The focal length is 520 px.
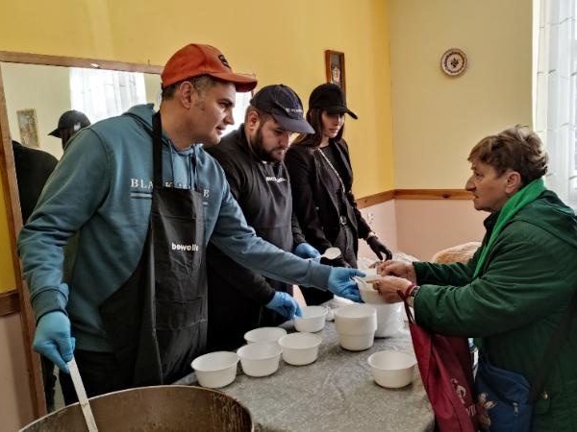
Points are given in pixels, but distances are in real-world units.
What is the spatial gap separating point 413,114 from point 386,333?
350cm

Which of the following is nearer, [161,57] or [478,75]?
[161,57]

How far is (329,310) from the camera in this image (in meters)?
2.03

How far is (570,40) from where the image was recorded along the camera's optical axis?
3.94 meters

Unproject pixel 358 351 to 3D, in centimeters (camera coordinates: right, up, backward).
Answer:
(22, -43, -163)

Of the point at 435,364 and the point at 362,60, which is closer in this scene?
the point at 435,364

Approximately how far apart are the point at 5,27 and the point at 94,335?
4.50 feet

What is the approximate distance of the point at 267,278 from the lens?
2.27m

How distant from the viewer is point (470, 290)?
134 centimetres

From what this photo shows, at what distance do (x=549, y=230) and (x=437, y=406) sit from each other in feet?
1.72

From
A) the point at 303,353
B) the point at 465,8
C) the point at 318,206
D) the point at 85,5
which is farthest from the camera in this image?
the point at 465,8

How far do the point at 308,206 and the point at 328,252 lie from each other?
1.40ft

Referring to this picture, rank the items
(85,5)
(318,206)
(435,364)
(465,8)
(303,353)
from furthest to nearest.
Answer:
(465,8) > (318,206) > (85,5) > (303,353) > (435,364)

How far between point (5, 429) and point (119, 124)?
4.70ft

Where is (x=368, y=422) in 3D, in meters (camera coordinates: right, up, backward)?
(0.19, -0.50, -1.23)

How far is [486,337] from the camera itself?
54.4 inches

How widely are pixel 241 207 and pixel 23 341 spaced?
106 cm

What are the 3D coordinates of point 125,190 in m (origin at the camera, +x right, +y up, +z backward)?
(-0.46, 0.07, -1.49)

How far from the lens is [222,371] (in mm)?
1454

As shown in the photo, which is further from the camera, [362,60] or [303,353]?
[362,60]

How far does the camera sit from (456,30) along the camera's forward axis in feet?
14.8

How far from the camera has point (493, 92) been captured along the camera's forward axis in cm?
441

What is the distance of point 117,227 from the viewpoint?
4.82 ft
